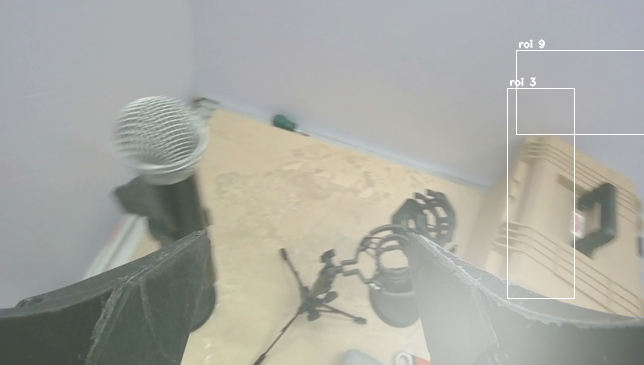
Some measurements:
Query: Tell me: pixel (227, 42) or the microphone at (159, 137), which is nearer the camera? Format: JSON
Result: {"value": "microphone at (159, 137)"}
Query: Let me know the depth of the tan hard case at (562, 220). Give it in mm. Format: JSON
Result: {"value_mm": 565}
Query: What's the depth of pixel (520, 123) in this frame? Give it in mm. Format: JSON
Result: {"value_mm": 715}
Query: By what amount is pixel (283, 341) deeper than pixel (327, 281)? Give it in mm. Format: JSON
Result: {"value_mm": 107}
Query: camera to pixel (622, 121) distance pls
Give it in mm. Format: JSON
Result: {"value_mm": 671}
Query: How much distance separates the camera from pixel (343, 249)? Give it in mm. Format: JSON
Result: {"value_mm": 652}
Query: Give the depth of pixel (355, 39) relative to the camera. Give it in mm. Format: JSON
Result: {"value_mm": 629}
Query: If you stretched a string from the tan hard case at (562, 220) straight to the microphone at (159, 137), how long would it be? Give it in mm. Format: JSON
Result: {"value_mm": 640}
